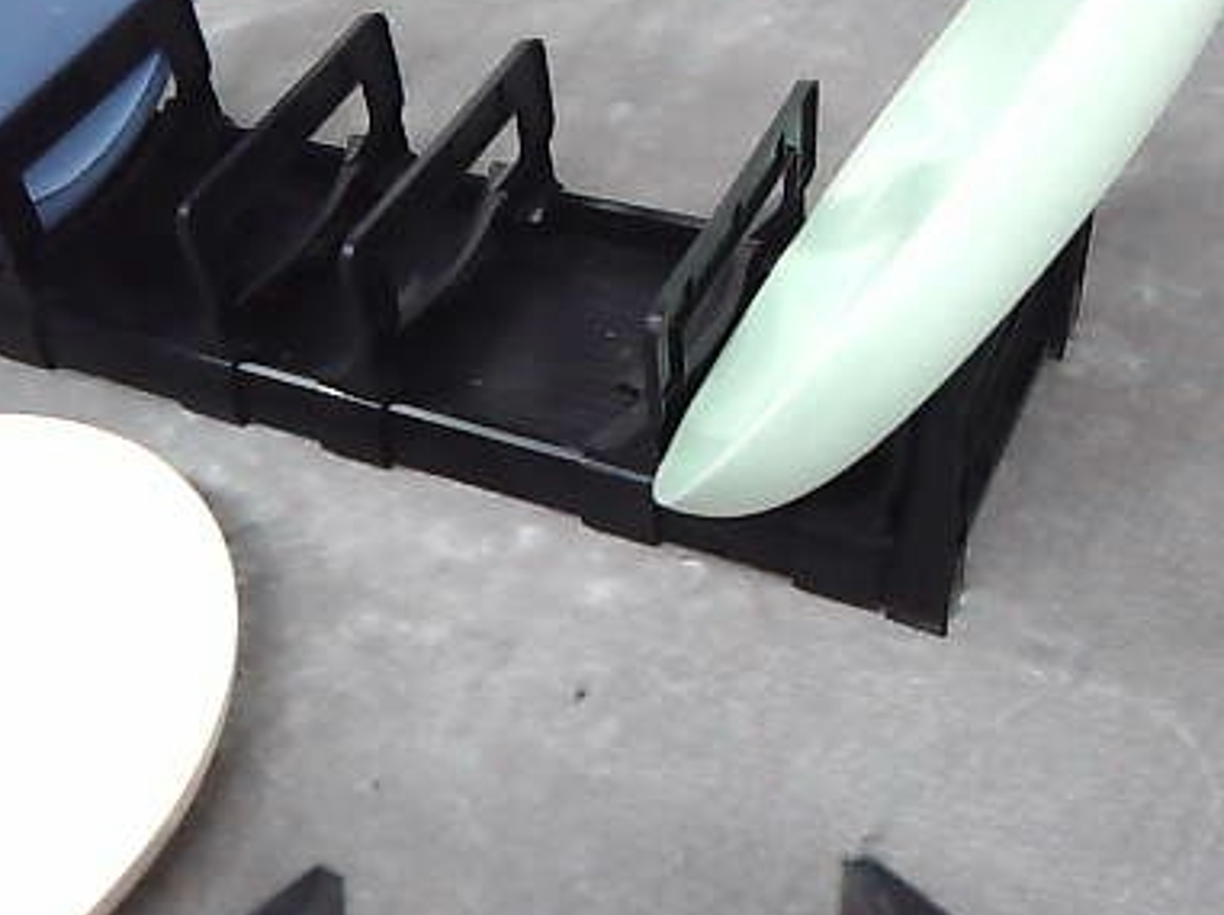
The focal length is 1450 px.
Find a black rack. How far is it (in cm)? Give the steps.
Position in the image: (499, 329)
Edge pixels: (392, 464), (515, 49)
Apparent size = √((515 − 392)² + (464 − 49)²) = 433 px
Real size ≈ 12.3 cm
Depth = focal length × real size ÷ apparent size = 1450 × 12.3 ÷ 433 = 41.2 cm
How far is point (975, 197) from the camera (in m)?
0.244
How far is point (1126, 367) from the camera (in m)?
0.412
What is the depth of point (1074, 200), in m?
0.251
